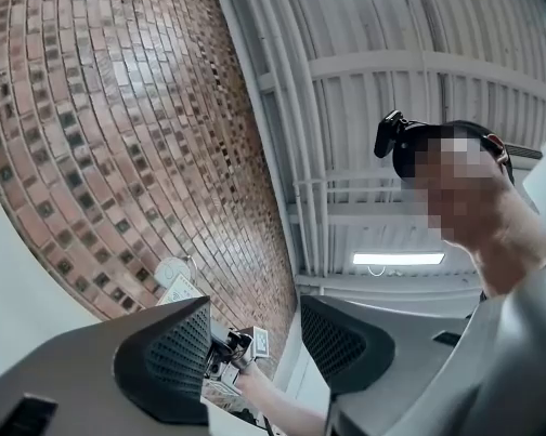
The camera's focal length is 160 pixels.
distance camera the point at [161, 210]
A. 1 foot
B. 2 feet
B
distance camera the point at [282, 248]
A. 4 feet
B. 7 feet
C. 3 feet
B
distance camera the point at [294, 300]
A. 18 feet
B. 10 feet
B
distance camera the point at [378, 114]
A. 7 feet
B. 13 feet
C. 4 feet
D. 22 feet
C
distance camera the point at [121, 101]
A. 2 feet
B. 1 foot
B
